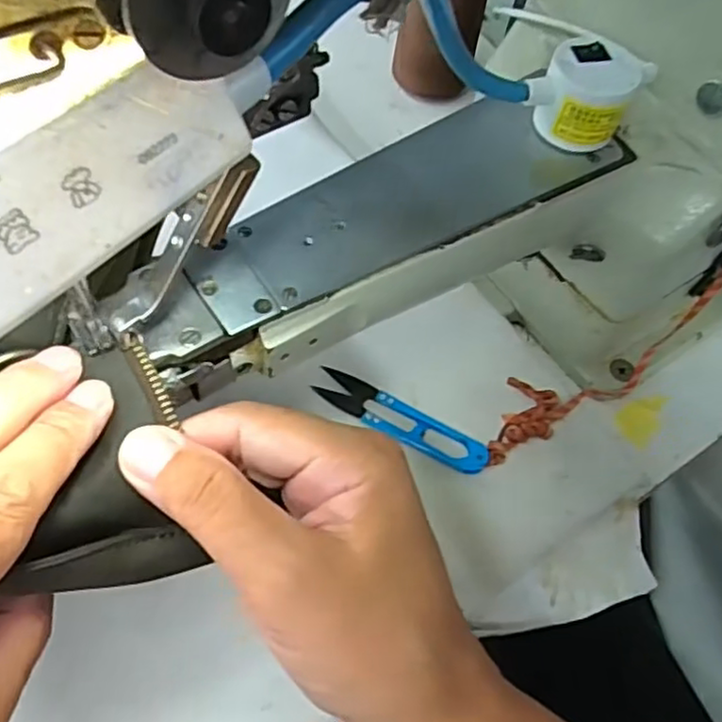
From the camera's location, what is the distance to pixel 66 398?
207mm

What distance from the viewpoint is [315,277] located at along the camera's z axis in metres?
0.25

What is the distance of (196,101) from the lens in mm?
124

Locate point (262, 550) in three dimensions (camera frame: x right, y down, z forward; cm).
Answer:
(-2.7, 5.3, 18.8)

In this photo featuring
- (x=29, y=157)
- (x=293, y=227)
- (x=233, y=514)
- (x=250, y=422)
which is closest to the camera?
(x=29, y=157)

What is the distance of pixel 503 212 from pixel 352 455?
12.5 cm

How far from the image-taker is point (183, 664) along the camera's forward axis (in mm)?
304

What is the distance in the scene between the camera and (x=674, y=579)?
2.218ft

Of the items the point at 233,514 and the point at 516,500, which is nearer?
the point at 233,514

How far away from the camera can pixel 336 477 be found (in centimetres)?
21.0

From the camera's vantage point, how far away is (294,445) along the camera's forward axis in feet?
0.70

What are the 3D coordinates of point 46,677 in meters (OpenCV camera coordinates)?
(-0.137, 0.137, 0.294)

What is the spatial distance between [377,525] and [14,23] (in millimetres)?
152

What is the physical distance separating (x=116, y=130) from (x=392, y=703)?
0.534 feet

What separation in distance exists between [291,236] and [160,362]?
69 millimetres

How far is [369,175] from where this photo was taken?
0.899ft

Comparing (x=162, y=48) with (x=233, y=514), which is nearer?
(x=162, y=48)

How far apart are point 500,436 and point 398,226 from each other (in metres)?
0.15

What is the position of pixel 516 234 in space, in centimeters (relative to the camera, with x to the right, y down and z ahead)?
(6.6, -5.3, 28.5)

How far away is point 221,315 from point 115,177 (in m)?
0.12

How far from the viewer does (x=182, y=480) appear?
195mm

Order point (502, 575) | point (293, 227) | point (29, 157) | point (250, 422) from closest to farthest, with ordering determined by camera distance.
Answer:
point (29, 157), point (250, 422), point (293, 227), point (502, 575)

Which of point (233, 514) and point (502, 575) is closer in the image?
point (233, 514)
